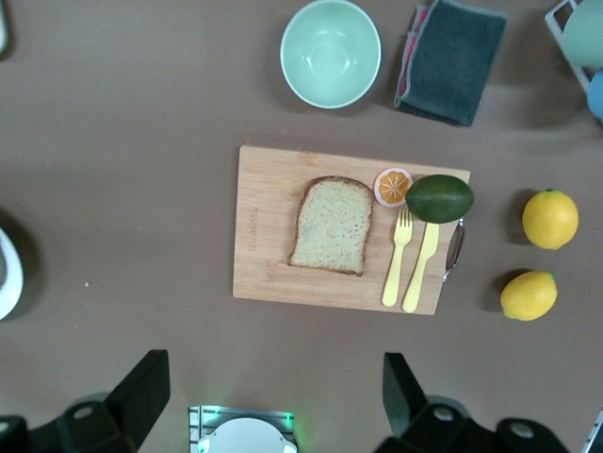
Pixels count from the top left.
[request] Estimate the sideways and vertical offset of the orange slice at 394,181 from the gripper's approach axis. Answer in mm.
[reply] right: 142, then up: 84
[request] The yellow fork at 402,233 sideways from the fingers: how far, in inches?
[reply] right: 6.3
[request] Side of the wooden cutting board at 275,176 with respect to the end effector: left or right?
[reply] left
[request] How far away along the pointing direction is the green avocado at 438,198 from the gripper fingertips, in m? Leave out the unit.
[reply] 0.312
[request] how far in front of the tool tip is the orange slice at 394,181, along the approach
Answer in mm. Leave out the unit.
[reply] 362
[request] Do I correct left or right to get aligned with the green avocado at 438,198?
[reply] right
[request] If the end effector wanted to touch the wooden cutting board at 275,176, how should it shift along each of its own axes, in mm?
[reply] left: 26, then up: 90, then forward: 366
